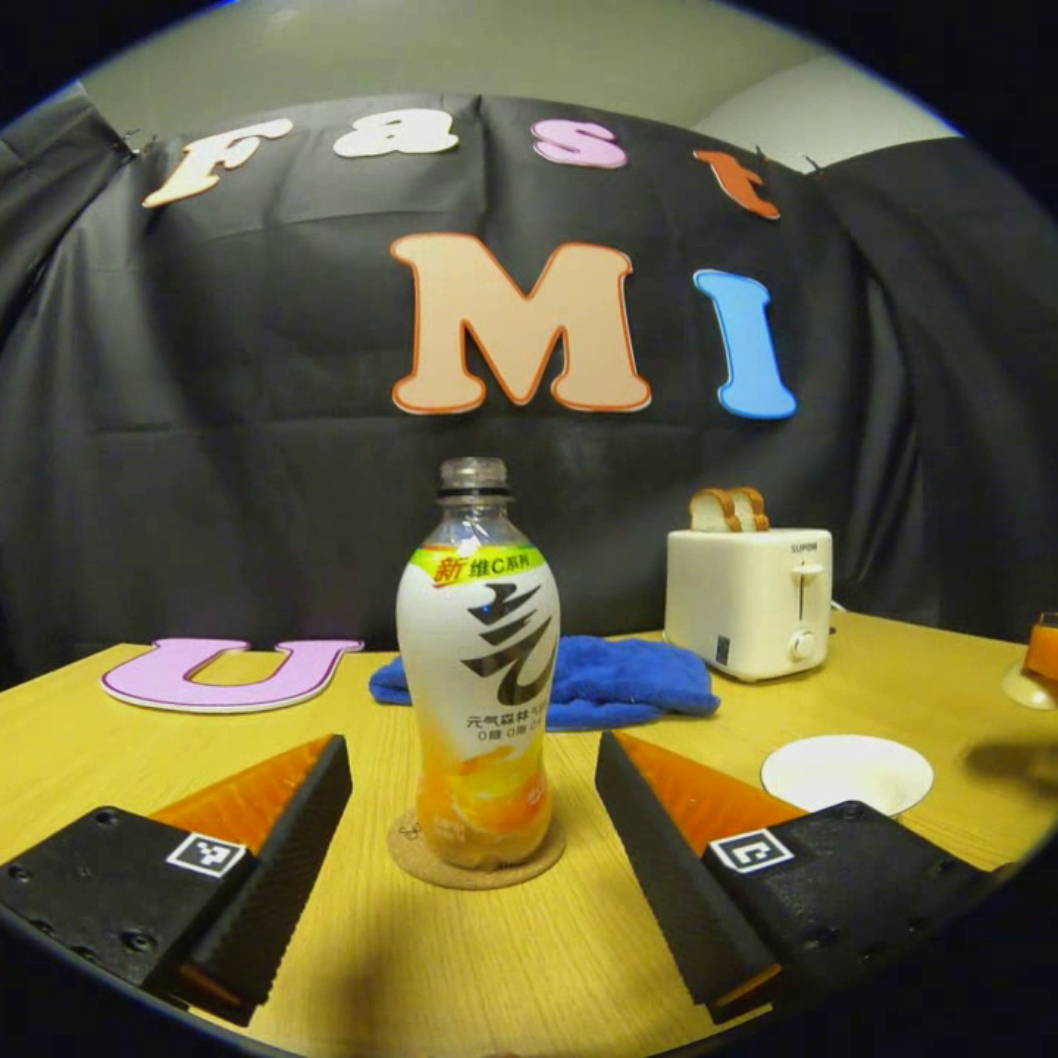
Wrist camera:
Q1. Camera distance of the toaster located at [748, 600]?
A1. 42 centimeters

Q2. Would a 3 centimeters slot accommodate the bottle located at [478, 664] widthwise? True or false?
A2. false

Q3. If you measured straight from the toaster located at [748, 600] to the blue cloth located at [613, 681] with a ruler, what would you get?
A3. 17 centimeters

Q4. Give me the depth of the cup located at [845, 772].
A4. 14 centimeters

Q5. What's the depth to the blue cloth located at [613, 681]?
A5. 40 centimeters

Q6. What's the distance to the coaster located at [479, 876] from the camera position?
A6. 17 centimeters

